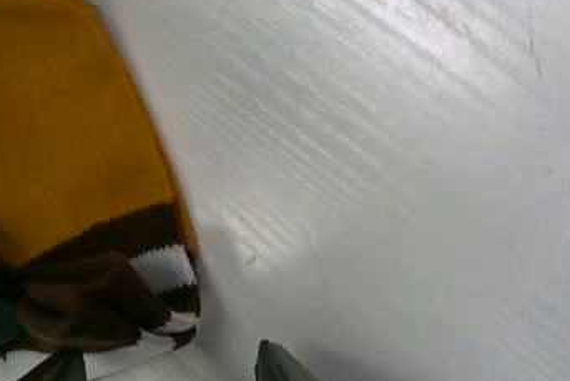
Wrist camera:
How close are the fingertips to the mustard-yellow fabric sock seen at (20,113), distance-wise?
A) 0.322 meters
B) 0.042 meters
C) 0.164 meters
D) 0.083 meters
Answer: D
